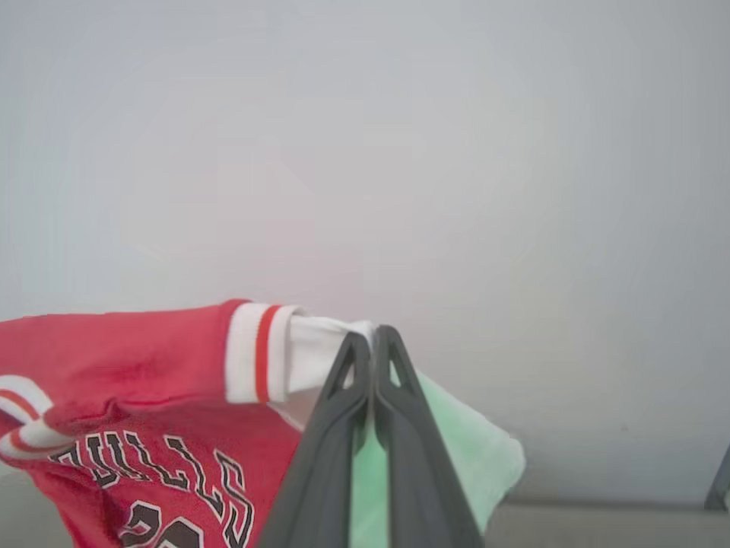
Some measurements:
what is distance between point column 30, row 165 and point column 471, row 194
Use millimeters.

Best guess: 443 mm.

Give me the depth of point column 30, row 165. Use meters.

Roughly 0.375 m from the viewpoint.

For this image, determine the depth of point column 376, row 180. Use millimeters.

It's 323 mm away.

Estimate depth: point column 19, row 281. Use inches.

17.9 in from the camera.

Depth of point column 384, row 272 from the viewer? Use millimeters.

Close to 366 mm.

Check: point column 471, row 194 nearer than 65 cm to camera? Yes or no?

Yes.

